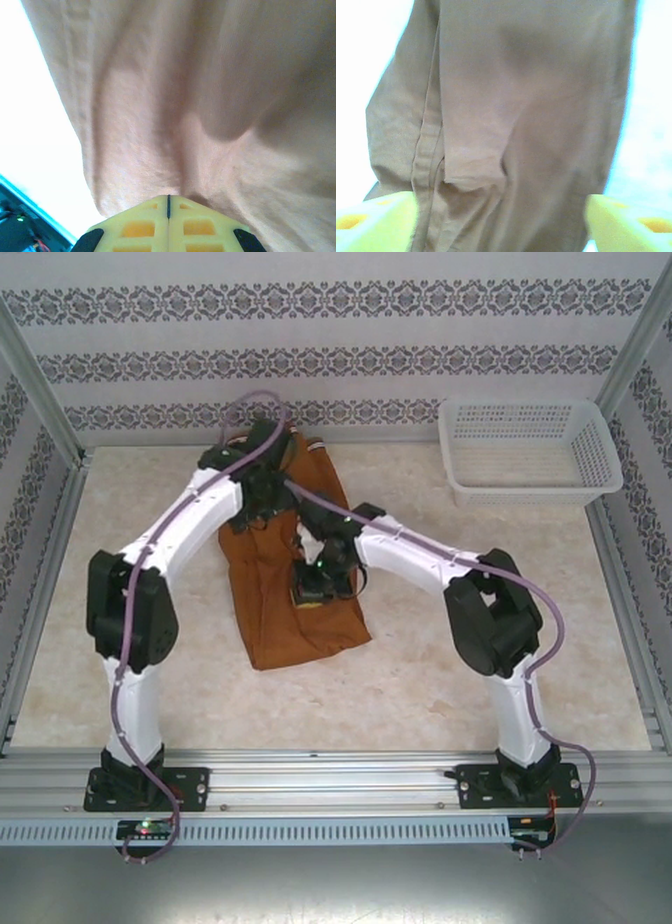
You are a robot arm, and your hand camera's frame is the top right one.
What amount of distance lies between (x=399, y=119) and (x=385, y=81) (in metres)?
0.041

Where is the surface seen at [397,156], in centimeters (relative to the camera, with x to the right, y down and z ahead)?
(-10.5, 2.9, 20.9)

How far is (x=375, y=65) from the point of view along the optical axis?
213 millimetres

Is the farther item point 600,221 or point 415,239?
point 415,239

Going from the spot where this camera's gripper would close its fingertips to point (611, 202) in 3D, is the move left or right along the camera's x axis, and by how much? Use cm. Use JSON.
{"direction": "right", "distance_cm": 4.8}

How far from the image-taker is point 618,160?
27.2 cm

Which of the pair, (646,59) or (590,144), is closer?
(590,144)

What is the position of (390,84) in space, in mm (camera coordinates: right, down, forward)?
(-110, -44, 205)

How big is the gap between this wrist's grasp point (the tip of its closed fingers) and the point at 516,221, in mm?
153

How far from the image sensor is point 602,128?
245mm

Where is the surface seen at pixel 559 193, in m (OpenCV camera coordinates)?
(0.067, 0.075, 0.235)

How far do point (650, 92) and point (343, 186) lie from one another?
0.388 m

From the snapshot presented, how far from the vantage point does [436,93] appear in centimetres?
20.9

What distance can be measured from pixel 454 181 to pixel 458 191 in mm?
15

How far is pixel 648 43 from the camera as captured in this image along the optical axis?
27.6 cm

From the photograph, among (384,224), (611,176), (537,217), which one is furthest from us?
(611,176)

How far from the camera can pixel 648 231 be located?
2.67 inches

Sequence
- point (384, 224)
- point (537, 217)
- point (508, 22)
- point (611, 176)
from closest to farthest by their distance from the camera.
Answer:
point (384, 224) → point (508, 22) → point (537, 217) → point (611, 176)

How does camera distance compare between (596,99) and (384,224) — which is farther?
(596,99)

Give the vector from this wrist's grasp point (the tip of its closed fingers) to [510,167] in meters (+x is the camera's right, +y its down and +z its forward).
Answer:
(0.010, 0.009, 0.132)

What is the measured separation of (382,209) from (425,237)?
0.161 metres

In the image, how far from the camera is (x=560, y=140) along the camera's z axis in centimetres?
23.5

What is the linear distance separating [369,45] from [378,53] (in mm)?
11

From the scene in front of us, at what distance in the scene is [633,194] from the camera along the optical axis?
0.278 m

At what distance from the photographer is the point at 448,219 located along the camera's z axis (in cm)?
20.9

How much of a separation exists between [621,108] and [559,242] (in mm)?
176

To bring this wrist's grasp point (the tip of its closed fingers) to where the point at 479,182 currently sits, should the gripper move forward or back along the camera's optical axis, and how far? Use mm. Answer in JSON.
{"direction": "forward", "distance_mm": 124}
